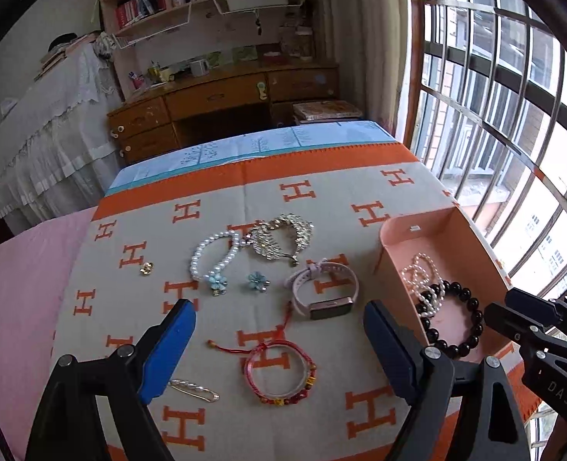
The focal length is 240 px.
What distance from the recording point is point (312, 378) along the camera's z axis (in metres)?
0.17

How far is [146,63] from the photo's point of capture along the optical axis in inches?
43.04

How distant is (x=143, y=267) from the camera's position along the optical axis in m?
0.28

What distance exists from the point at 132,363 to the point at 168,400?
0.563 feet

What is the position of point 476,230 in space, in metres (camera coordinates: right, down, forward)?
(0.293, -0.004, 0.271)

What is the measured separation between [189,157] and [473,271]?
54.4 centimetres

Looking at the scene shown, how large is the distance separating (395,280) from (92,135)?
142.5cm

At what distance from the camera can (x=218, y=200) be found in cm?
35.6

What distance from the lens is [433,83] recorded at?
674 millimetres

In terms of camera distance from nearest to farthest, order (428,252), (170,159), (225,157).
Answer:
(428,252) < (225,157) < (170,159)

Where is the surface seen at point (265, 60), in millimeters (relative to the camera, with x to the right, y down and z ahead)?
(-96, -981, 1108)

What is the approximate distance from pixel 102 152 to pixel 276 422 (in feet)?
4.62

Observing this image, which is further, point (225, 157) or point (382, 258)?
point (225, 157)

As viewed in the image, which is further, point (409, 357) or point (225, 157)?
point (225, 157)

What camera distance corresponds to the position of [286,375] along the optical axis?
18.5cm

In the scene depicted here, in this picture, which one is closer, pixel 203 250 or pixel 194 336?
pixel 194 336

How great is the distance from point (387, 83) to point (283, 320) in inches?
29.31

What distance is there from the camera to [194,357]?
0.20m

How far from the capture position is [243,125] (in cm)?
120.8

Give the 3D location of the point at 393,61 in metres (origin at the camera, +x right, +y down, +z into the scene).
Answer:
(0.337, -0.514, 0.526)

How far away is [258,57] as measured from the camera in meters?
1.24

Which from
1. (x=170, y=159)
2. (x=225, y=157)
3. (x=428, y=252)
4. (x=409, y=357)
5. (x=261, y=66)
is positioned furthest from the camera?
(x=261, y=66)

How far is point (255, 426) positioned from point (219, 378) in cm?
5.7
